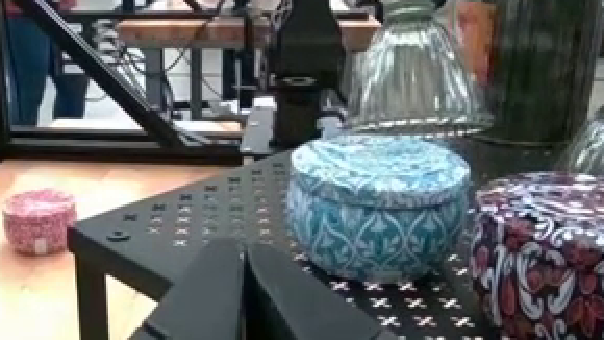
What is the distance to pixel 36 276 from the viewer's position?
0.499 m

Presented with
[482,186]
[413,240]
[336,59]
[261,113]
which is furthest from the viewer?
[261,113]

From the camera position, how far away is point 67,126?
2.739 feet

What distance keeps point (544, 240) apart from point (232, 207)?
0.450 ft

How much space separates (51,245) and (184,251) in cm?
33.1

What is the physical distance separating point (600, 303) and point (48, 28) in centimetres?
66.8

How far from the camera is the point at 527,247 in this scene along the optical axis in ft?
0.611

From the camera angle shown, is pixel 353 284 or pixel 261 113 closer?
pixel 353 284

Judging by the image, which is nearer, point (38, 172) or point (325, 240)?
point (325, 240)

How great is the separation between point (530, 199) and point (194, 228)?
0.412ft

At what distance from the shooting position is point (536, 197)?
0.204m

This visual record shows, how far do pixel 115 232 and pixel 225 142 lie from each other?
51.9 cm

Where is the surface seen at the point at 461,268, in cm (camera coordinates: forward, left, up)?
(24.0, -5.2, -3.3)

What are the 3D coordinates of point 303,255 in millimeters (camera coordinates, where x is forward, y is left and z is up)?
(242, 1, -30)

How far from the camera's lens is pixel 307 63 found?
707 mm

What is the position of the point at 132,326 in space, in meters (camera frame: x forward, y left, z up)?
(0.427, 0.111, -0.102)

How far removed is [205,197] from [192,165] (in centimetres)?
48.0

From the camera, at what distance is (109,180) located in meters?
0.706

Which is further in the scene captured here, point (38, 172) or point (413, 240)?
point (38, 172)

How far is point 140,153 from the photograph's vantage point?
0.773 meters

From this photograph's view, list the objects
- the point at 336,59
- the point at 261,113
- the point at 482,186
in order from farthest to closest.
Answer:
the point at 261,113 > the point at 336,59 > the point at 482,186

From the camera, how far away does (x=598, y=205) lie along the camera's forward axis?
20.0cm

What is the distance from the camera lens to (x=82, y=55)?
72.7 centimetres
